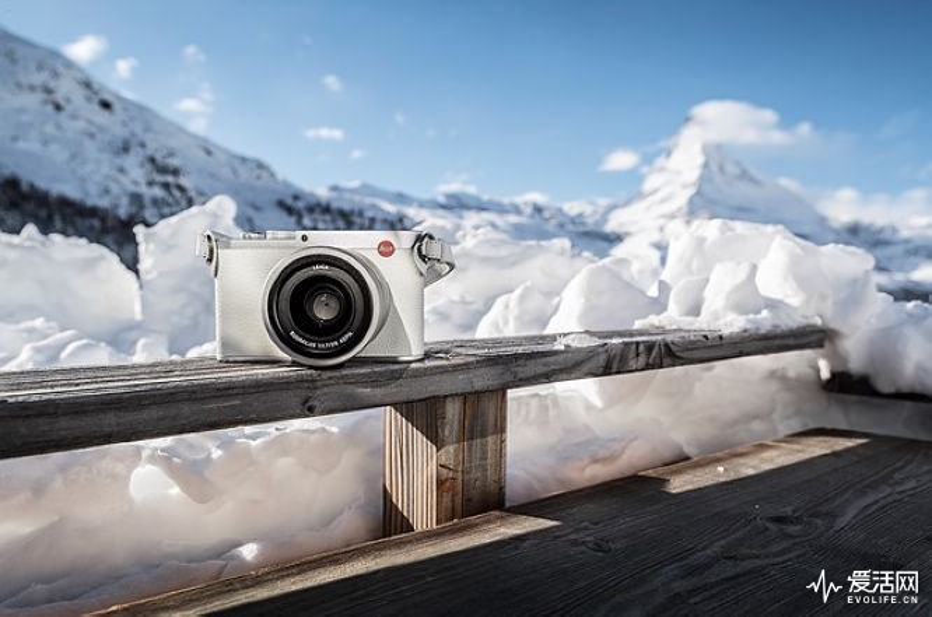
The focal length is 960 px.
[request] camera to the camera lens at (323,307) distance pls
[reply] About 0.561 m
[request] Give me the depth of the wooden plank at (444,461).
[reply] About 0.619 m
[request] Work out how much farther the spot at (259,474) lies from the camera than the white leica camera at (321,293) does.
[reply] About 0.097 m
